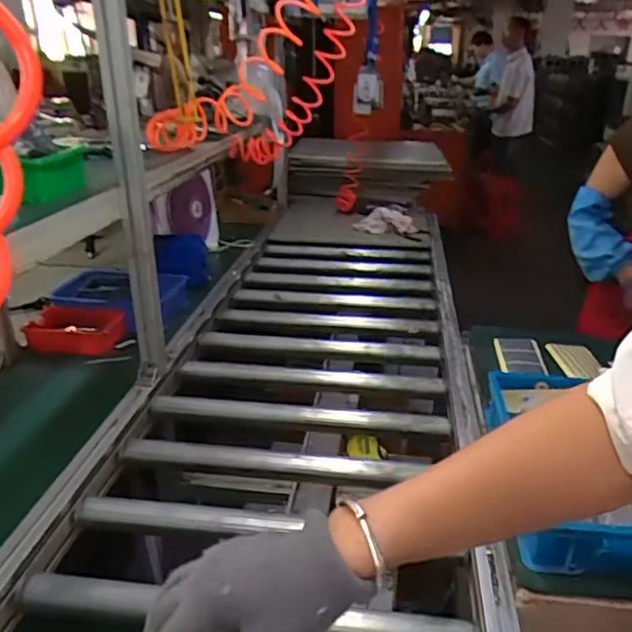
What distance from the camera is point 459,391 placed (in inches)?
46.74

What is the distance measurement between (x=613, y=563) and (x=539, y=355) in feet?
1.981

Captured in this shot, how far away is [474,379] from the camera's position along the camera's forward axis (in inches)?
47.71

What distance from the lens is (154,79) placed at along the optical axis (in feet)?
6.510

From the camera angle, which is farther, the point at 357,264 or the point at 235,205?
the point at 235,205

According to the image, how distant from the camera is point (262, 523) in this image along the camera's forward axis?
2.809 feet

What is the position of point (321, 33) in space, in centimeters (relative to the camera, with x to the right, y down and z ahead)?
(1.2, -63.7, 129.9)

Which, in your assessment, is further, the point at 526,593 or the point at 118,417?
the point at 118,417

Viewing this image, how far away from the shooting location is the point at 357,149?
2459 millimetres

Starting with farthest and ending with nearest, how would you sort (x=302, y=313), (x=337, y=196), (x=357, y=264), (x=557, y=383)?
(x=337, y=196), (x=357, y=264), (x=302, y=313), (x=557, y=383)

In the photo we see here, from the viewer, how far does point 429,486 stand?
14.51 inches

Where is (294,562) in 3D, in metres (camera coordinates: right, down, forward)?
(-0.013, 0.148, 0.346)

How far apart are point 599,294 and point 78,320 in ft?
4.207

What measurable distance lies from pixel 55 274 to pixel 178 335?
0.647 meters

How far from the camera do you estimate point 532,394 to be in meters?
0.988

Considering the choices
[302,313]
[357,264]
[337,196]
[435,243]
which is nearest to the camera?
[302,313]

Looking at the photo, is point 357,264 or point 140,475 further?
point 357,264

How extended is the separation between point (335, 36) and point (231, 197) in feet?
3.122

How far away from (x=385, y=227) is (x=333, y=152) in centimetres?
53.5

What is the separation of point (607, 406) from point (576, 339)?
39.62 inches

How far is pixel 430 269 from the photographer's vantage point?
1.881 metres

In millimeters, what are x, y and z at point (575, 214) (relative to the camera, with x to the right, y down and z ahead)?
(642, -250, 1424)

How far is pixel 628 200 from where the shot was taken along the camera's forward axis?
1336 millimetres
